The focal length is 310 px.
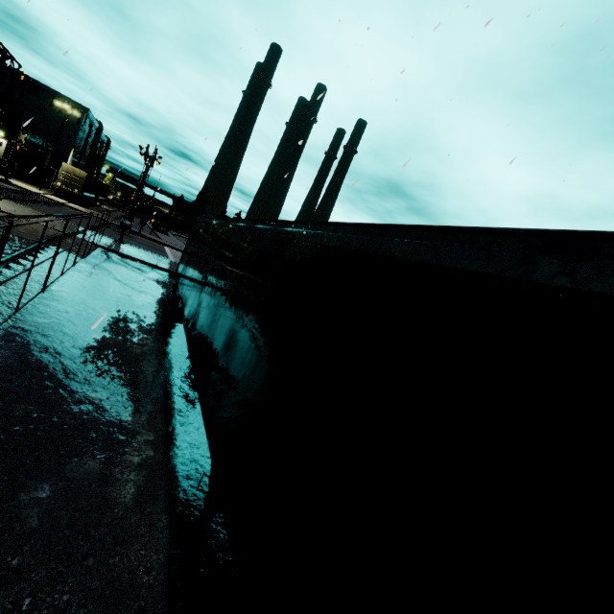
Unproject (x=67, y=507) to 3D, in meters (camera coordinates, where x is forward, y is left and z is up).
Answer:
(3.50, 2.73, -2.28)

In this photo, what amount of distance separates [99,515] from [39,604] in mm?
943

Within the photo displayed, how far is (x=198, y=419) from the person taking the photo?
20.3 ft

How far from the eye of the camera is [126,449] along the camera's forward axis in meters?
4.67

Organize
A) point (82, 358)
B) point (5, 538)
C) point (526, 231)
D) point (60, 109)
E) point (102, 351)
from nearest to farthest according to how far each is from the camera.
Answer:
point (526, 231)
point (5, 538)
point (82, 358)
point (102, 351)
point (60, 109)

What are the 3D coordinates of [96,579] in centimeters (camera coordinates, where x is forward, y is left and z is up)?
(296, 203, -264)

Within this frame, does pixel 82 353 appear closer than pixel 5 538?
No

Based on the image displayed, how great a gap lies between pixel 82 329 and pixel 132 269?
34.2 ft

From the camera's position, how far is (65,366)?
581cm

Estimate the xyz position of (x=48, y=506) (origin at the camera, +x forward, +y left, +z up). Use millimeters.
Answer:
(3428, 2887, -2223)

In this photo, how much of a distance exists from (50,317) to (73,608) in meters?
6.27

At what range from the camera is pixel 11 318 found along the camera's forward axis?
622 cm

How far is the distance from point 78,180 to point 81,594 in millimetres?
47009

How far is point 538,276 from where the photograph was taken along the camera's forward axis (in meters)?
1.24

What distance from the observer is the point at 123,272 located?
49.5 ft

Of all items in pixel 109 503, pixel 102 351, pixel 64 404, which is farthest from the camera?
pixel 102 351

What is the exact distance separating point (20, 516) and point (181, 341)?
6950mm

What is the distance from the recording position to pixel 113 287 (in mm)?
12086

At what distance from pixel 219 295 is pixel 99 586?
155 inches

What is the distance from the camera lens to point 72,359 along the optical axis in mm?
6070

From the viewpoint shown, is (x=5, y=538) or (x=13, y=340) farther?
(x=13, y=340)

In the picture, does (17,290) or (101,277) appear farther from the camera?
(101,277)

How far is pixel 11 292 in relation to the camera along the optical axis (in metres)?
7.17
